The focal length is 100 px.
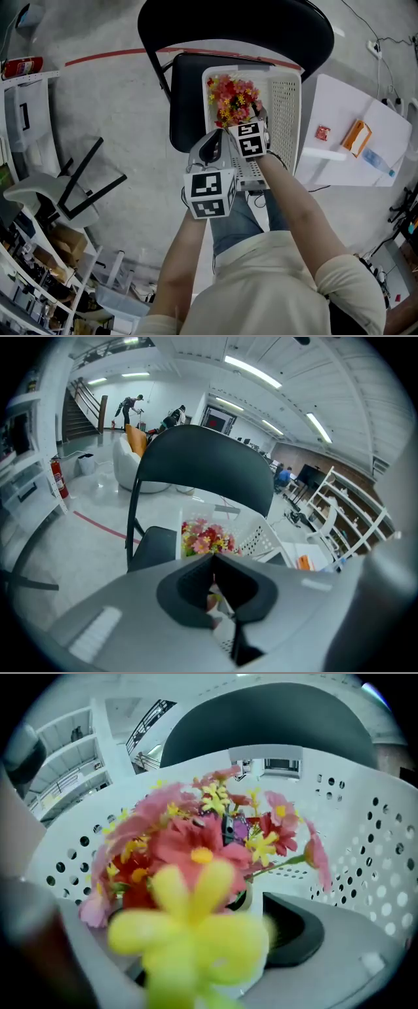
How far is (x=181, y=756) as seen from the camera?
173mm
